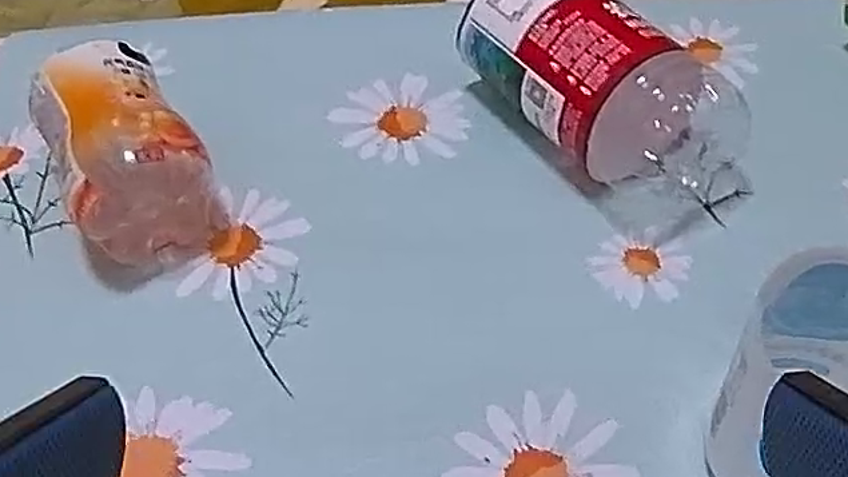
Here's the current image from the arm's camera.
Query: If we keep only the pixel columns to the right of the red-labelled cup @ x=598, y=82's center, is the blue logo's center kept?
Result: Yes
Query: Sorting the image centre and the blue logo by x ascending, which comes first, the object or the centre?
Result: The centre
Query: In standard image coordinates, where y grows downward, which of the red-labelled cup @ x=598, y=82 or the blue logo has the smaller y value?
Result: The red-labelled cup
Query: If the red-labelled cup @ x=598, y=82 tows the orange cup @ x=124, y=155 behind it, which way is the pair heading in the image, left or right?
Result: Right
